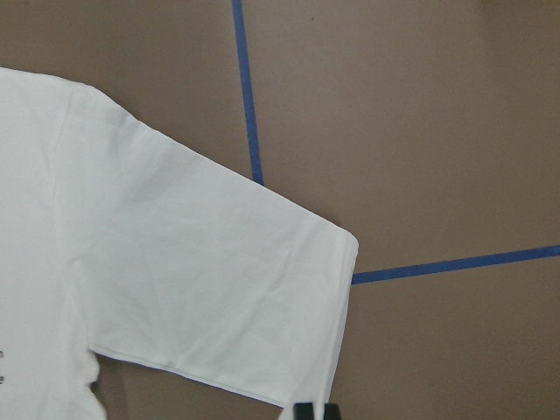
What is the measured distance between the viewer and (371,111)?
40.1 centimetres

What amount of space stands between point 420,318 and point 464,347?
0.048 m

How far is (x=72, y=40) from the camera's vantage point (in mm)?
410

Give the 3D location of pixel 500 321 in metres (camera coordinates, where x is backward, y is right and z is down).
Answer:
(-0.380, 0.206, 0.106)

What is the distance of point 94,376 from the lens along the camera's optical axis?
363mm

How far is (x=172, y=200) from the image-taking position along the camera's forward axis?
15.40 inches

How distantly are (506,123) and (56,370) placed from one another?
1.595 feet

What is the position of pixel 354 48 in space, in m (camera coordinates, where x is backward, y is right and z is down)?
(-0.408, 0.074, -0.162)

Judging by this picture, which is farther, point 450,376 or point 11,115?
point 11,115

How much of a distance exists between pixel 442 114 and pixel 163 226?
11.60 inches

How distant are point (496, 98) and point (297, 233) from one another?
0.240 metres

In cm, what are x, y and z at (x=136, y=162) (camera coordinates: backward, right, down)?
(-39.5, -14.1, -4.5)

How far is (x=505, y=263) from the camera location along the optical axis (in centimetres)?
38.6

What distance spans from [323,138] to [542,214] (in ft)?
0.737

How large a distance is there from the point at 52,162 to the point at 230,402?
0.940ft

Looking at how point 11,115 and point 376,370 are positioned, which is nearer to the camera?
point 376,370

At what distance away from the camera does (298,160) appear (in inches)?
15.59

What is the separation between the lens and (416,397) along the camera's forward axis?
372 mm

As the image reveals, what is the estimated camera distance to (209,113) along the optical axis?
0.401m

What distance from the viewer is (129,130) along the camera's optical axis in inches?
15.70

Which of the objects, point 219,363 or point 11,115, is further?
point 11,115
